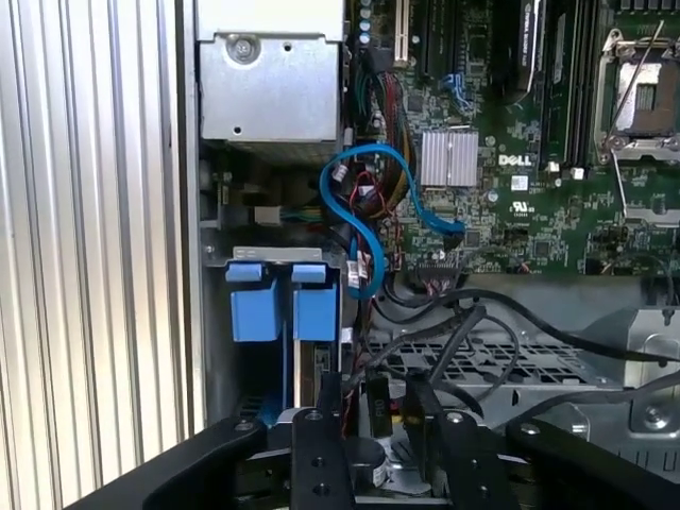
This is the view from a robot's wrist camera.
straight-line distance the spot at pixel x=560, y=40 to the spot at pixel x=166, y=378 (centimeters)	42.8
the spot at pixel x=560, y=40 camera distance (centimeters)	31.5
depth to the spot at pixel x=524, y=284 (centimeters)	36.8
